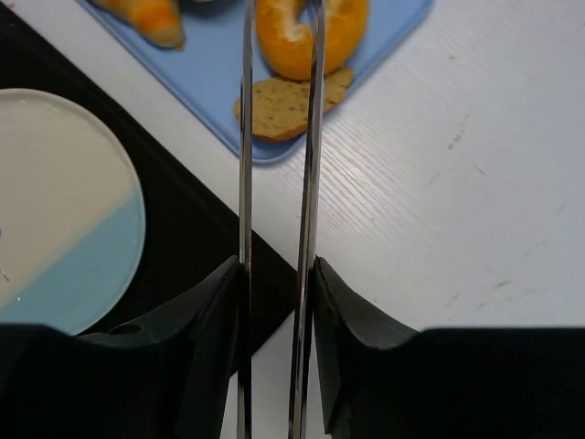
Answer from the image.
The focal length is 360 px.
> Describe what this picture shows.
A gripper with two long metal jaws reaches over a pale surface towards a blue tray of bread items, including a ring-shaped one, with a round cream and blue plate on a black area to the left.
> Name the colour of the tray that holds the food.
The tray is light blue.
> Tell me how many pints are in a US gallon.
Eight pints
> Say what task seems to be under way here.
The gripper seems to be picking up or placing bread items.
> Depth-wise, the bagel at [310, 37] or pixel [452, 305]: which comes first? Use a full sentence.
Comparing the bagel at [310, 37] and pixel [452, 305], the smaller distance from the camera belongs to the bagel at [310, 37].
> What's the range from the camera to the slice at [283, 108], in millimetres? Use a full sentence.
From the viewpoint of this photo, the slice at [283, 108] is 273 mm away.
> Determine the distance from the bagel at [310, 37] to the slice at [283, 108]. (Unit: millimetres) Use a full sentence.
The slice at [283, 108] lies at a distance from the bagel at [310, 37] of about 53 mm.
